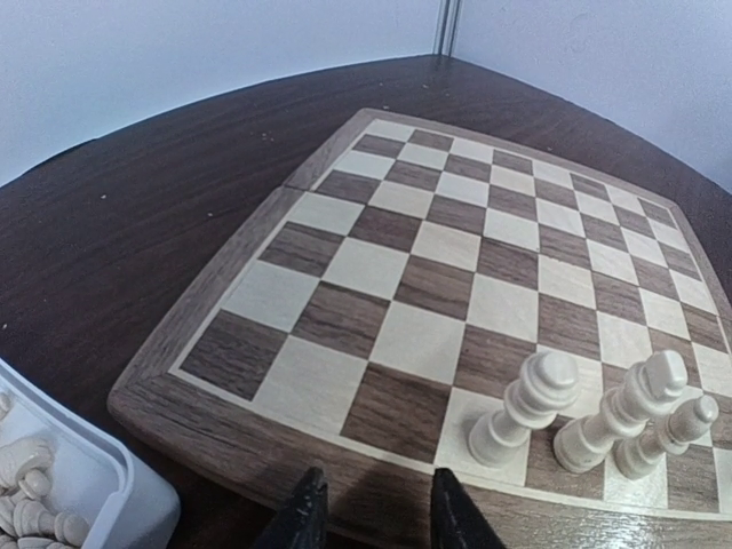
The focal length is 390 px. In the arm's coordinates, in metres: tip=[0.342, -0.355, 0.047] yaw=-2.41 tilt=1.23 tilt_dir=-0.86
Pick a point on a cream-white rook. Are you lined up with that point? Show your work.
Cream-white rook: pixel (544, 388)
Spot straight below the gripper: (377, 497)
Offset right in the picture ≈ 0.035 m
Offset up in the picture ≈ 0.012 m
Picture right, in the arm's axes = (cos(yaw), sin(yaw)) = (cos(-2.41), sin(-2.41)) = (-0.744, -0.668)
Picture up, in the arm's axes = (-sin(yaw), cos(yaw)) = (0.668, -0.744)
Move = offset right · picture right + offset up · picture up = 0.035 · (-0.744, -0.668) + 0.012 · (0.668, -0.744) = (-0.018, -0.032) m
Target = tip + move = (0.342, -0.355) + (-0.018, -0.032) = (0.324, -0.387) m
Distance to move = √((-0.018)² + (-0.032)²) = 0.037 m
Lined up (within 0.02 m)? 0.037 ≥ 0.02, so no
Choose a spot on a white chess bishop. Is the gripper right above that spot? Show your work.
White chess bishop: pixel (638, 454)
Spot straight below the gripper: (377, 497)
Offset right in the picture ≈ 0.088 m
Offset up in the picture ≈ 0.004 m
Picture right, in the arm's axes = (cos(yaw), sin(yaw)) = (cos(-2.41), sin(-2.41)) = (-0.744, -0.668)
Picture up, in the arm's axes = (-sin(yaw), cos(yaw)) = (0.668, -0.744)
Move = offset right · picture right + offset up · picture up = 0.088 · (-0.744, -0.668) + 0.004 · (0.668, -0.744) = (-0.063, -0.062) m
Target = tip + move = (0.342, -0.355) + (-0.063, -0.062) = (0.279, -0.417) m
Distance to move = √((-0.063)² + (-0.062)²) = 0.088 m
Lined up (within 0.02 m)? 0.088 ≥ 0.02, so no
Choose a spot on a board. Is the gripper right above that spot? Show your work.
Board: pixel (430, 254)
Spot straight below the gripper: (377, 497)
Offset right in the picture ≈ 0.023 m
Offset up in the picture ≈ 0.106 m
Picture right, in the arm's axes = (cos(yaw), sin(yaw)) = (cos(-2.41), sin(-2.41)) = (-0.744, -0.668)
Picture up, in the arm's axes = (-sin(yaw), cos(yaw)) = (0.668, -0.744)
Move = offset right · picture right + offset up · picture up = 0.023 · (-0.744, -0.668) + 0.106 · (0.668, -0.744) = (0.054, -0.094) m
Target = tip + move = (0.342, -0.355) + (0.054, -0.094) = (0.396, -0.449) m
Distance to move = √(0.054² + (-0.094)²) = 0.108 m
Lined up (within 0.02 m)? 0.108 ≥ 0.02, so no
